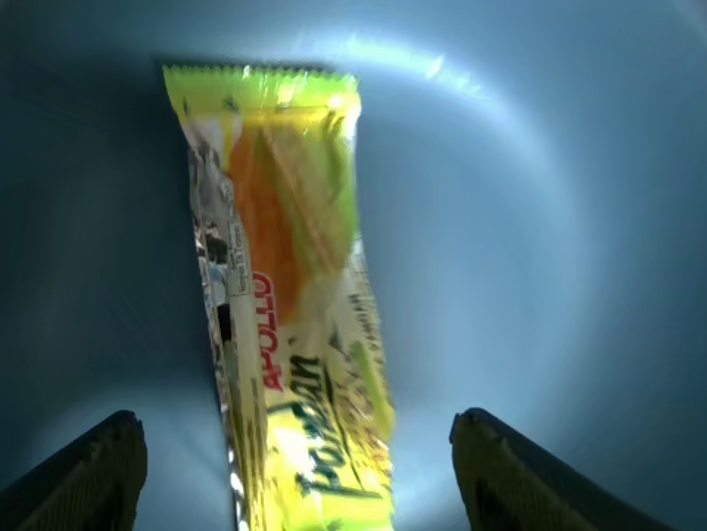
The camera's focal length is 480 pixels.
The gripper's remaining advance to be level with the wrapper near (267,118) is 5 centimetres.
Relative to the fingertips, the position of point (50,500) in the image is lower.
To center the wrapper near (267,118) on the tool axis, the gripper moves 1 centimetre to the left and 5 centimetres up.
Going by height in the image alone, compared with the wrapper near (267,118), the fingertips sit lower.
